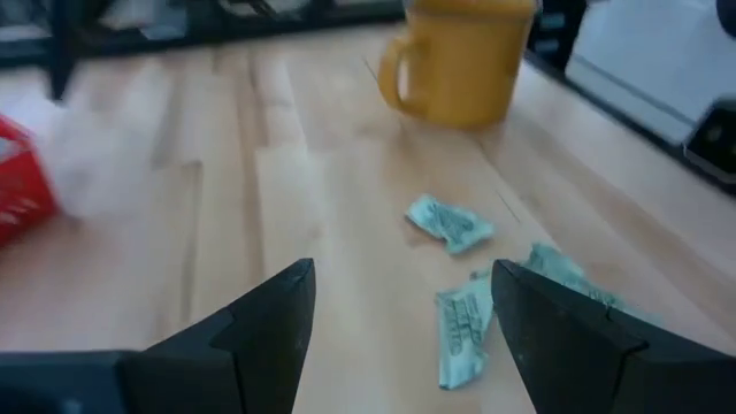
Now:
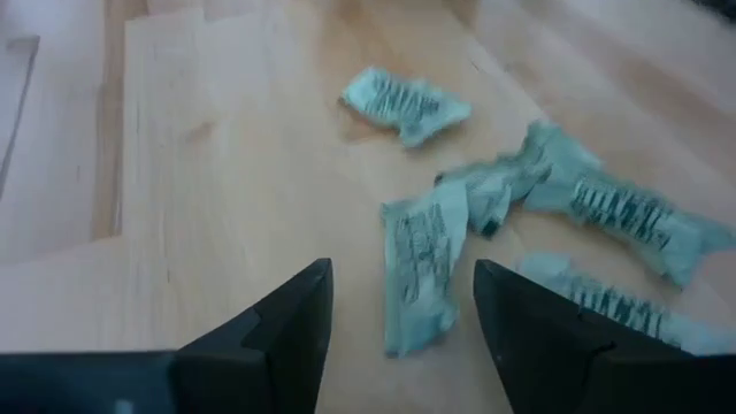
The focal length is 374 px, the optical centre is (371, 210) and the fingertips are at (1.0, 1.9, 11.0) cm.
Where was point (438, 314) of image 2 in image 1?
[474, 362]
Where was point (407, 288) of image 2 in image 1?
[454, 345]
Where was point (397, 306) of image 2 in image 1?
[447, 357]
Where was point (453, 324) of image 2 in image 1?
[483, 369]
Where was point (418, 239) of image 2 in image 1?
[460, 315]
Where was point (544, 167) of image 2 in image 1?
[543, 272]
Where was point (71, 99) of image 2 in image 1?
[226, 208]
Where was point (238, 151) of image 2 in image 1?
[338, 247]
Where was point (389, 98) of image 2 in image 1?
[439, 217]
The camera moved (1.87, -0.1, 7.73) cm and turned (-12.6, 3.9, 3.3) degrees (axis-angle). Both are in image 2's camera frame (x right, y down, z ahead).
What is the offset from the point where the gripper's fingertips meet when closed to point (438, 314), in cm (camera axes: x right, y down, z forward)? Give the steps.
In image 1: (474, 362)
Lens distortion: small
With the camera's turn undone = (474, 362) rotated by (12.6, -3.9, -3.3) degrees = (447, 266)
Disparity in y = 266 - 314 = -48 px
Pixels from centre = 266 - 210 = 56 px
Depth = (focal length * move down - pixels from centre * move ahead) / disparity = (374 * (-0.1) - 56 * 7.73) / (-48) = (-37.4 - 432.88) / (-48) = -470.28 / (-48) = 9.8 cm
Right of the camera = (x - centre x) * depth / focal length = (438 - 371) * 9.8 / 374 = 1.8 cm
Down from the camera = (y - centre y) * depth / focal length = (314 - 210) * 9.8 / 374 = 2.7 cm
From the fingertips = (right, down, depth) - fingertips = (1.8, 2.7, 9.8) - (1.0, 1.9, 11.0) = (0.8, 0.8, -1.2) cm
Would the fingertips close on that exact spot? yes
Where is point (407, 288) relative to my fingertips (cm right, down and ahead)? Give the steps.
In image 1: (454, 345)
Lens distortion: small
With the camera's turn undone = (454, 345) rotated by (12.6, -3.9, -3.3) degrees = (429, 253)
Disparity in y = 253 - 288 = -35 px
Pixels from centre = 253 - 210 = 43 px
Depth = (focal length * move down - pixels from centre * move ahead) / disparity = (374 * (-0.1) - 43 * 7.73) / (-35) = (-37.4 - 332.39) / (-35) = -369.79 / (-35) = 10.6 cm
Right of the camera = (x - centre x) * depth / focal length = (407 - 371) * 10.6 / 374 = 1.0 cm
Down from the camera = (y - centre y) * depth / focal length = (288 - 210) * 10.6 / 374 = 2.2 cm
From the fingertips = (right, down, depth) - fingertips = (1.0, 2.2, 10.6) - (1.0, 1.9, 11.0) = (0.0, 0.3, -0.4) cm
Would the fingertips close on that exact spot? yes
